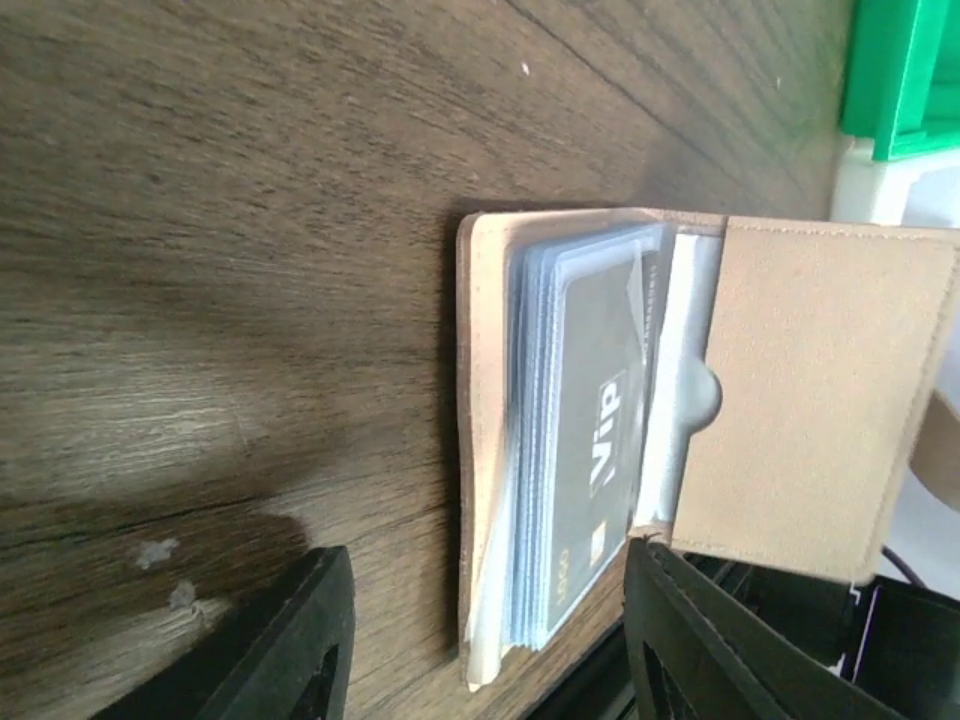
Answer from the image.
In gripper coordinates, how is the dark credit card at pixel column 593, row 435 offset from the fingertips?
A: left: 0.9 inches, up: 0.0 inches, forward: 1.7 inches
B: right: 0.9 inches, up: 0.0 inches, forward: 1.7 inches
Answer:
B
